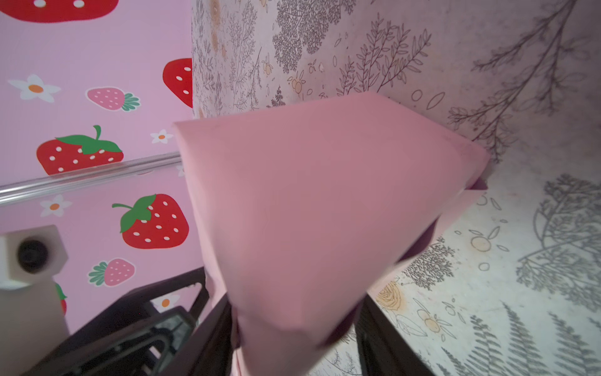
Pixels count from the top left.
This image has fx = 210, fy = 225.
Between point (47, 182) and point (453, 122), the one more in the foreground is point (453, 122).
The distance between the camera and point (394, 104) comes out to 14.0 centimeters.
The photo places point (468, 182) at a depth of 11.6 centimeters.
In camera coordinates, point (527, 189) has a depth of 10.3 centimeters.
